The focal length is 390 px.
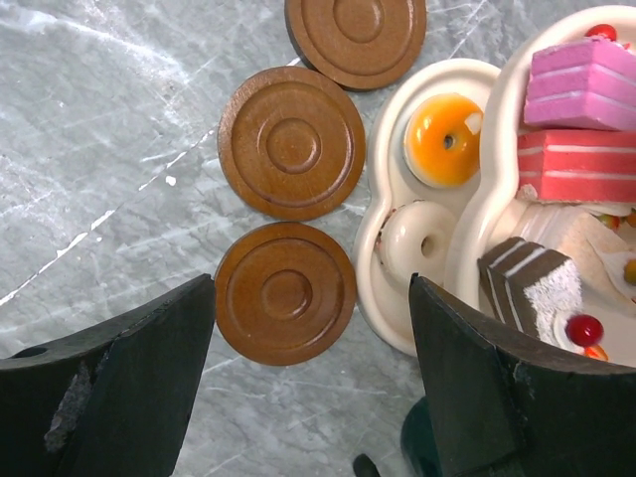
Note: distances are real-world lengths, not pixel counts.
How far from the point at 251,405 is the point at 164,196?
17.2 centimetres

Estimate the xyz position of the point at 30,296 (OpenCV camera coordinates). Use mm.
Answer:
(-192, 40, 252)

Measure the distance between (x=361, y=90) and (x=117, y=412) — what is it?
275 millimetres

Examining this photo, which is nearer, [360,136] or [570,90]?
[570,90]

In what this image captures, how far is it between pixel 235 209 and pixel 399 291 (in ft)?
0.477

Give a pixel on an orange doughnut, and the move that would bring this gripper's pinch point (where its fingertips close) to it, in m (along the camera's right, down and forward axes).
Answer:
(443, 139), offset (0.094, -0.090, 0.143)

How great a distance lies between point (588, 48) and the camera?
15.6 centimetres

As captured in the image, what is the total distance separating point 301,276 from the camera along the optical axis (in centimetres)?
29.8

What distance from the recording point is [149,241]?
10.64 inches

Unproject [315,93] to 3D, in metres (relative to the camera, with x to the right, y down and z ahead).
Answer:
(-0.007, -0.103, 0.285)

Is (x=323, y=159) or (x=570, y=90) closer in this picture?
(x=570, y=90)

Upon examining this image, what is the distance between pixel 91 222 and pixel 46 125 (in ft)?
0.215

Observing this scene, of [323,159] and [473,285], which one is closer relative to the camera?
[473,285]

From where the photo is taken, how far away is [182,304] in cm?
11.6

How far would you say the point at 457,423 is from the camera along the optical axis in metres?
0.095

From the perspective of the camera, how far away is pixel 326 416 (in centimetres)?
32.4

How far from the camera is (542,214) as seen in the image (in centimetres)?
19.1

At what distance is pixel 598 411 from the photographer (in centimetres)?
4.9
